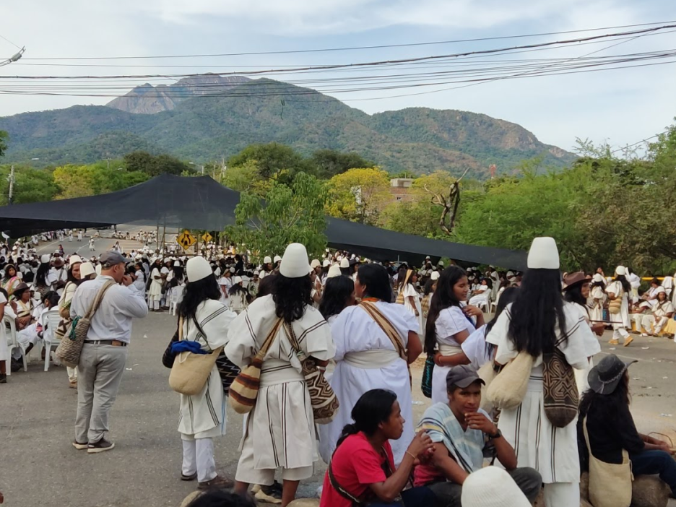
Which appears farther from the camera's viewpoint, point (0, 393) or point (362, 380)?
point (0, 393)

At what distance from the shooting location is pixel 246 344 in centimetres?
537

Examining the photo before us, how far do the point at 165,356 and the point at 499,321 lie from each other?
275 cm

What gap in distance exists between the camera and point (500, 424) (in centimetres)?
521

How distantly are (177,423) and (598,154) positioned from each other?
32.1 metres

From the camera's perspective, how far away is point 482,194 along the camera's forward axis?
47426 mm

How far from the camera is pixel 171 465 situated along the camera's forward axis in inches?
273

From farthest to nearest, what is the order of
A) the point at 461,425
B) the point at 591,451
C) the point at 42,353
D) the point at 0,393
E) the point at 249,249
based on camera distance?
the point at 249,249
the point at 42,353
the point at 0,393
the point at 591,451
the point at 461,425

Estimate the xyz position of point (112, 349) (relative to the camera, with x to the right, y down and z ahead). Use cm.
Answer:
(-198, 84, 701)

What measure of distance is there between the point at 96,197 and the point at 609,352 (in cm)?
1314

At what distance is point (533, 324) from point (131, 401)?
20.1 feet

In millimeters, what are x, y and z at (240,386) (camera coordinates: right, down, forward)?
(-657, 892, 5368)

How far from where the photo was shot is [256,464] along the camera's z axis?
17.8ft

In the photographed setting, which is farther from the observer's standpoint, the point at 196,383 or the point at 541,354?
the point at 196,383

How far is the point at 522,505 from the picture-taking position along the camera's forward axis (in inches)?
107

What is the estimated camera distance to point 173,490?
20.7ft

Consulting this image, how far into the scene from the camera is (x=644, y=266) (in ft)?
88.4

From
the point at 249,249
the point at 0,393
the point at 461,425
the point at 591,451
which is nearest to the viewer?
the point at 461,425

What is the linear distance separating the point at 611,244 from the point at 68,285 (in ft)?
76.5

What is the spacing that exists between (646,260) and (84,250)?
48988 mm

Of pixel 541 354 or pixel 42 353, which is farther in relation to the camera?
pixel 42 353

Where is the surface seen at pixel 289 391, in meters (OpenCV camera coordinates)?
(-0.33, 0.94, 5.42)

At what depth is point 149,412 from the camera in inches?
356
